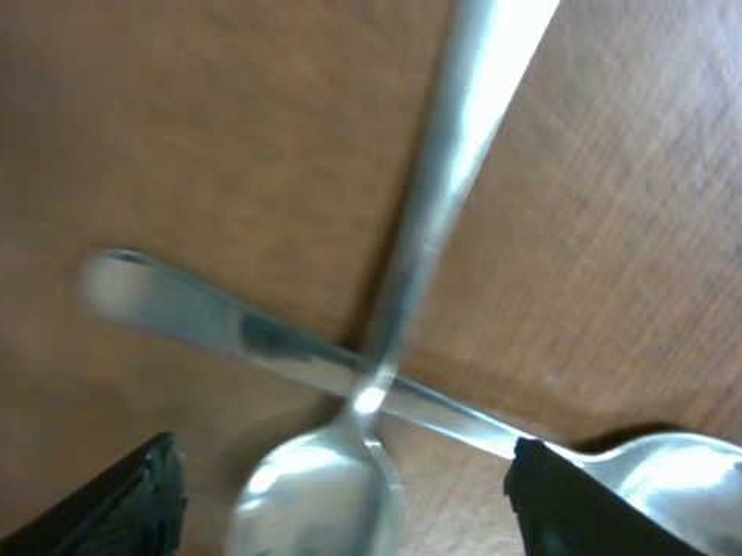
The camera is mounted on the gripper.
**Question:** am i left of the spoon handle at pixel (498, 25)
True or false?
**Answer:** True.

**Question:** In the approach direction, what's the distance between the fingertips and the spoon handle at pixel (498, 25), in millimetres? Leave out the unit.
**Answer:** 32

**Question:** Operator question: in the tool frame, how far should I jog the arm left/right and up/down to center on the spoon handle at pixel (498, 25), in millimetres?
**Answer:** 29 right and 75 up

